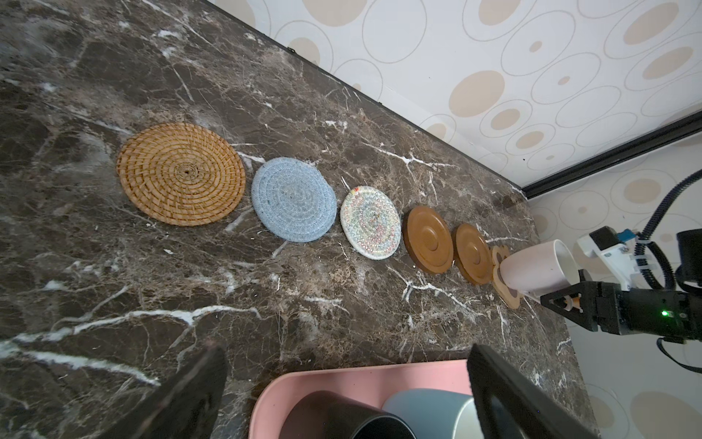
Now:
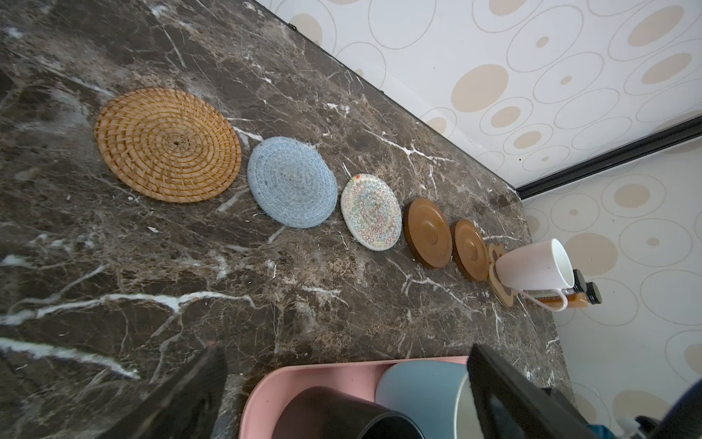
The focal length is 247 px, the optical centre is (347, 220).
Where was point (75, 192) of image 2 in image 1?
[102, 222]
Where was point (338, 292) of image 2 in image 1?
[339, 301]
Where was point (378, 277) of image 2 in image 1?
[379, 284]
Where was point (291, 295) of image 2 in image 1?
[295, 306]
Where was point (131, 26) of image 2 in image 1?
[145, 69]
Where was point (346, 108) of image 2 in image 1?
[344, 123]
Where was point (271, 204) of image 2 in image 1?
[273, 221]
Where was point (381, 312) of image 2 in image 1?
[382, 319]
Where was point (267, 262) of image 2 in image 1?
[271, 276]
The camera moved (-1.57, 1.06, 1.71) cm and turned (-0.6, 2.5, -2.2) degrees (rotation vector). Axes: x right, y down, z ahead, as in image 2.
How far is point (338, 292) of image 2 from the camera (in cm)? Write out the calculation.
In image 1: (339, 301)
Lens distortion: small
Corrected for the turn = (339, 301) rotated by (0.6, -2.5, 2.2) degrees = (325, 298)
Shift in x = 325 − 338 = -13 px
Pixels from centre = 325 − 347 = -22 px
Depth = (focal length × move right − pixels from centre × move ahead) ÷ shift = (247 × (-1.57) − (-22) × 1.71) ÷ (-13) = (-387.79 − (-37.62)) ÷ (-13) = -350.17 ÷ (-13) = 26.9 cm
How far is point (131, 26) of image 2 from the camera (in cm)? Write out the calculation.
In image 1: (145, 69)
Lens distortion: small, but non-square pixels can throw off triangulation
Depth ≈ 23.3 cm
